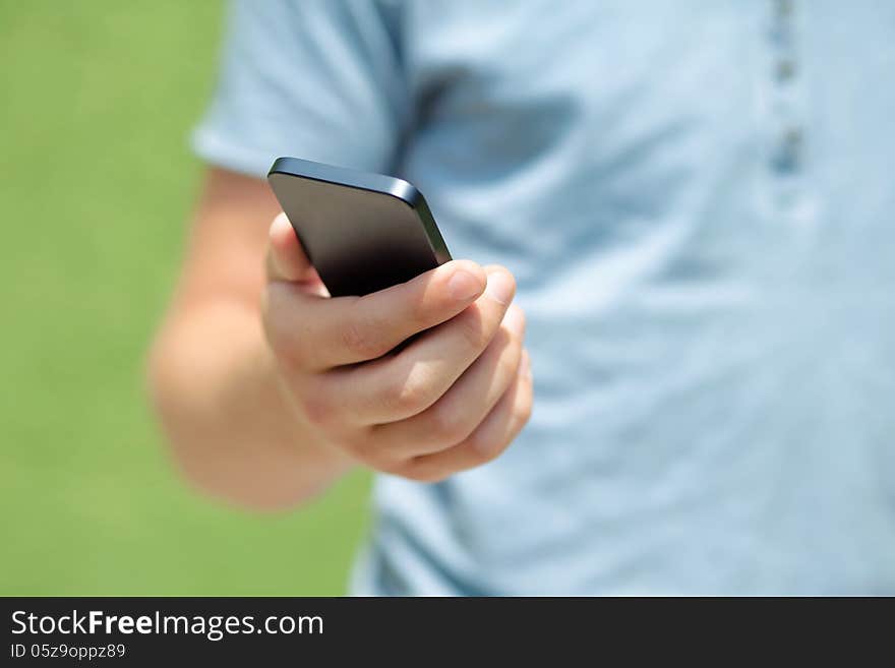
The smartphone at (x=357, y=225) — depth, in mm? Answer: 569 mm.
